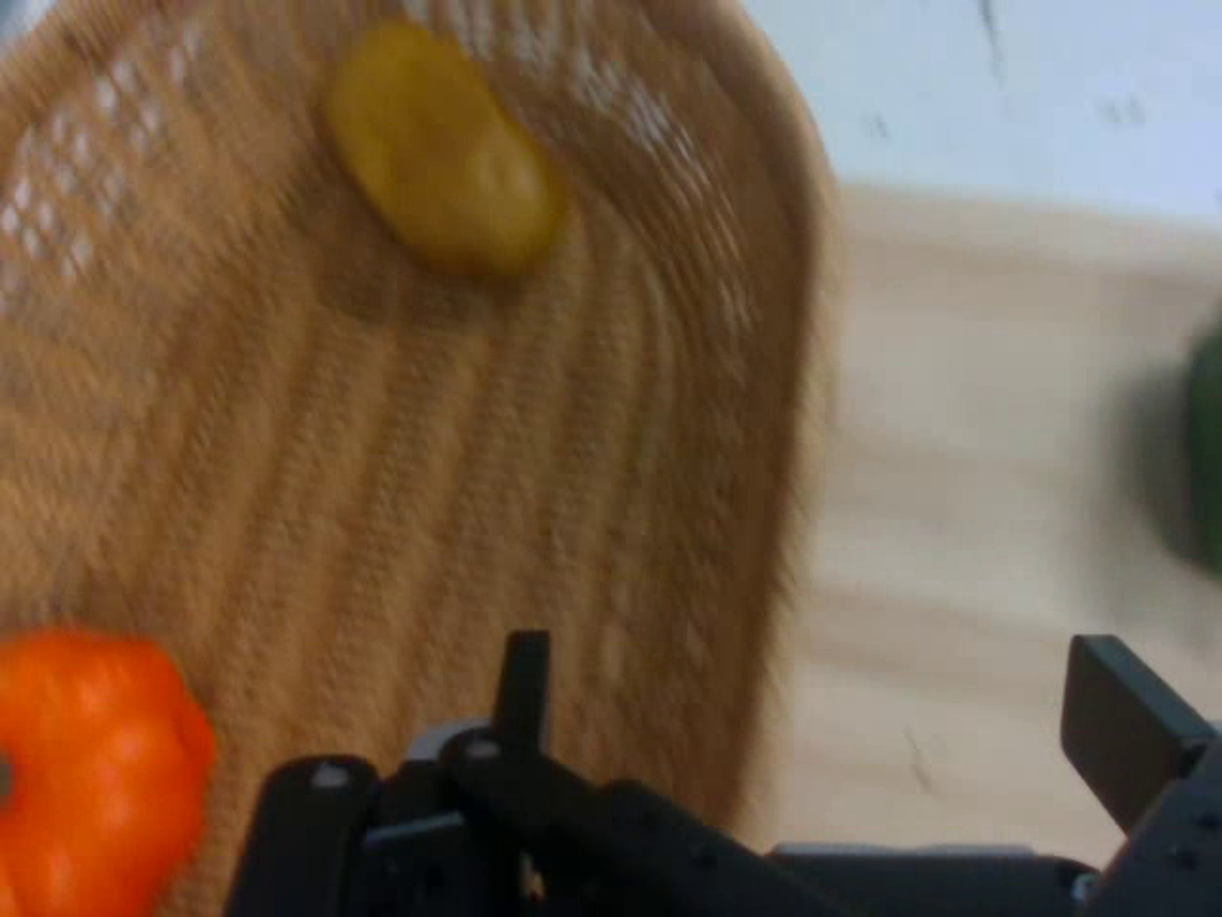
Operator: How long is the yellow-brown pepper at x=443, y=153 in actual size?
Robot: I'd guess 8.9 cm.
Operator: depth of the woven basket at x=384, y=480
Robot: The camera is 36.9 cm from the woven basket at x=384, y=480.
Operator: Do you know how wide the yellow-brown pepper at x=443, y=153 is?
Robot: My estimate is 4.9 cm.
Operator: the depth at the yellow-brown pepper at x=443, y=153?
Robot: Somewhere near 34.3 cm.
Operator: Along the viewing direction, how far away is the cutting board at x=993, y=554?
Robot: I'd say 35.3 cm.
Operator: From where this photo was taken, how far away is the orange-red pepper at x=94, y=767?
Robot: Depth: 29.8 cm.
